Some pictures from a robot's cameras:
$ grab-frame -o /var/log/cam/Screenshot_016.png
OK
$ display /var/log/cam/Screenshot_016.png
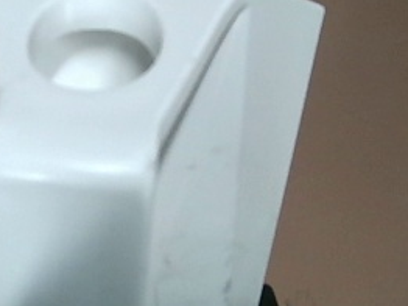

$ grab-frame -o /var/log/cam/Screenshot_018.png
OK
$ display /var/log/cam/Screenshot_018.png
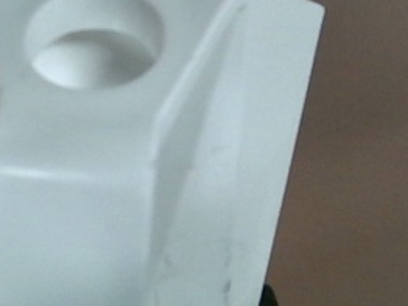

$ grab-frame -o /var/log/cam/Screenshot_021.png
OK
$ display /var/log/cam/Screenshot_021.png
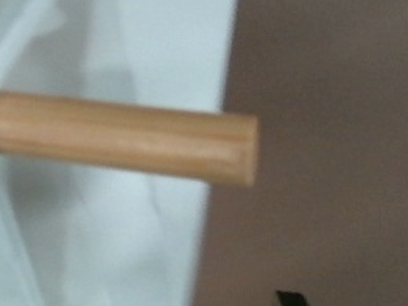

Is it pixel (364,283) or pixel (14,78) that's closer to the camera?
pixel (14,78)
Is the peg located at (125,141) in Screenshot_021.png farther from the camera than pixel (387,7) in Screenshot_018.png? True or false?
False.
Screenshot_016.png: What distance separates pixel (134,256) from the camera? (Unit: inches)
4.2
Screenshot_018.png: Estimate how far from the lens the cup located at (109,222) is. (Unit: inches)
3.4
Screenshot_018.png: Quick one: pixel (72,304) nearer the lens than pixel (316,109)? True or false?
True.
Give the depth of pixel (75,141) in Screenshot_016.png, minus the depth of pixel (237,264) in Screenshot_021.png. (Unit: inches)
-11.5
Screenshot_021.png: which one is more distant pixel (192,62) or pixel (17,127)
pixel (192,62)
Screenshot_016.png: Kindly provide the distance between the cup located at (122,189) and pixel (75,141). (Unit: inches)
0.4
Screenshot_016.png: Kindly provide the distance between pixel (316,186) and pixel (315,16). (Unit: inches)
6.5
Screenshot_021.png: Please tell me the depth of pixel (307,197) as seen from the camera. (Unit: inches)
15.4
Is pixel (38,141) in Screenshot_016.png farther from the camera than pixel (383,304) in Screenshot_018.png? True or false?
False.
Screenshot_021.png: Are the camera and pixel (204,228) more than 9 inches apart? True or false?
True.
